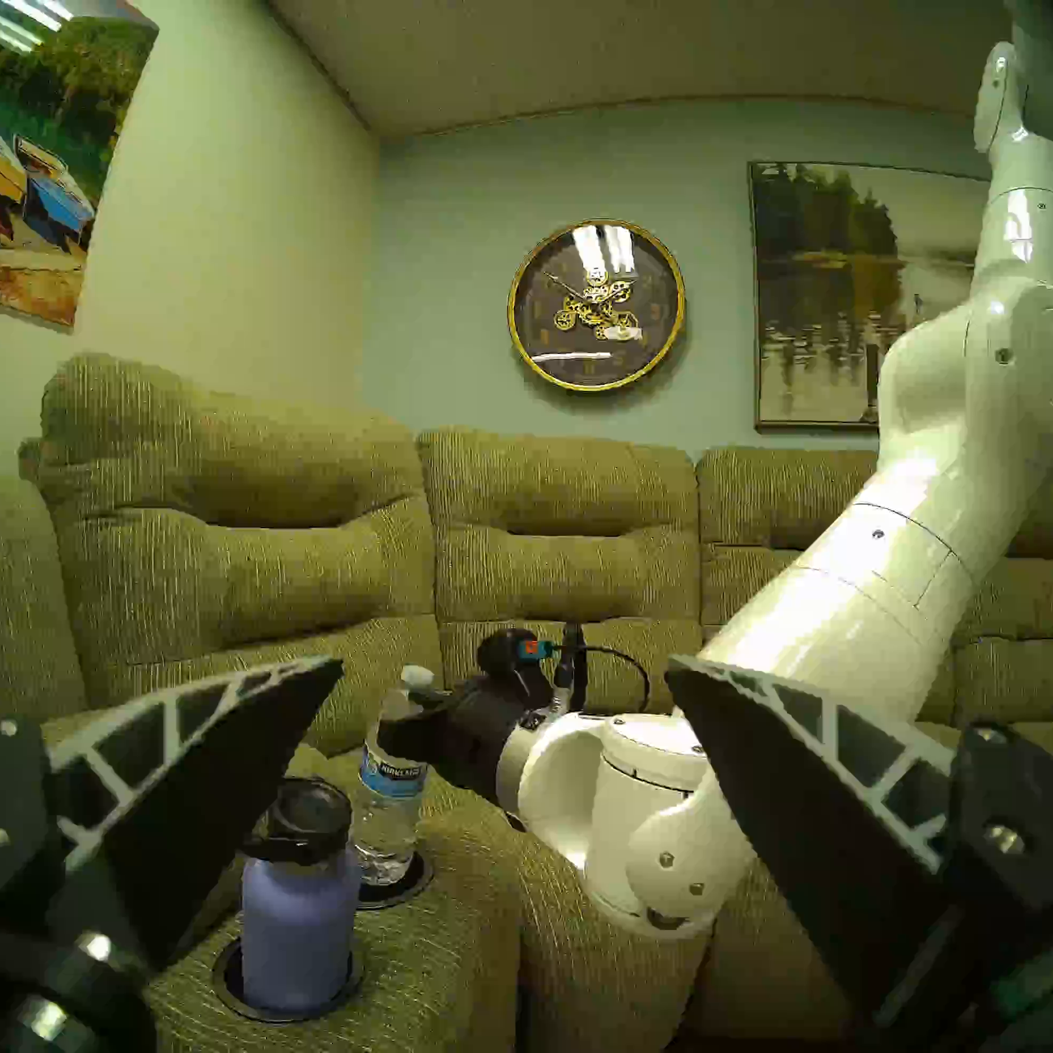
- Suppose a pointer is wrongly resting on the round clock instead of the black loop-handled cap at (311,813). To fix it, should it slide right or left in the picture?
- Left.
- Counting items across the picture from one side, which side, left or right, should you count from for the round clock to be counted after the black loop-handled cap at (311,813)?
- Left.
- If a horizontal line swept up the image from its bottom edge, which would it touch first, the black loop-handled cap at (311,813) or the round clock?
- The black loop-handled cap.
- Does the round clock fail to be nearer the camera than the black loop-handled cap at (311,813)?
- Yes.
